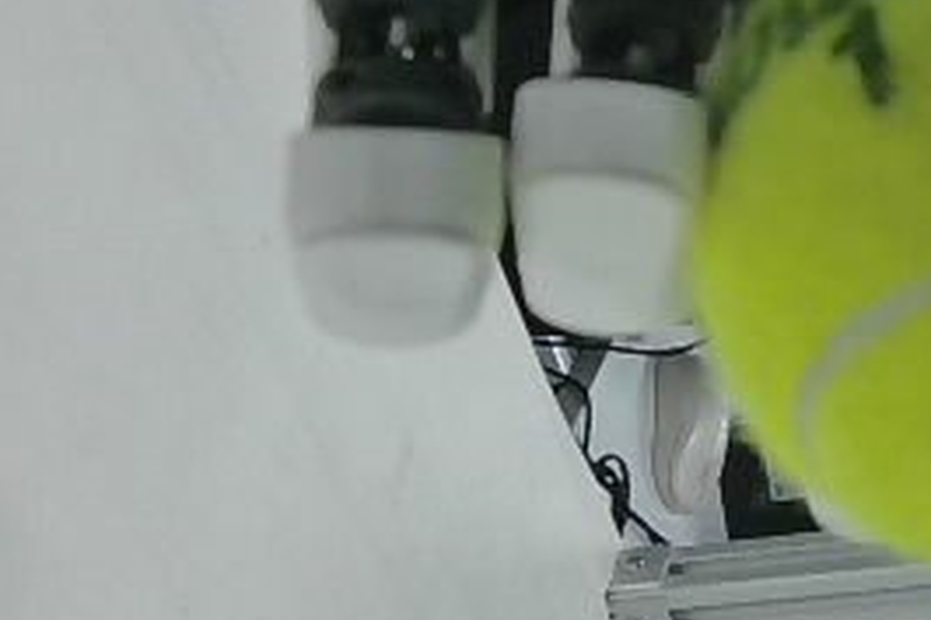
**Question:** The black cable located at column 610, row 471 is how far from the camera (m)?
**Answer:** 0.869 m.

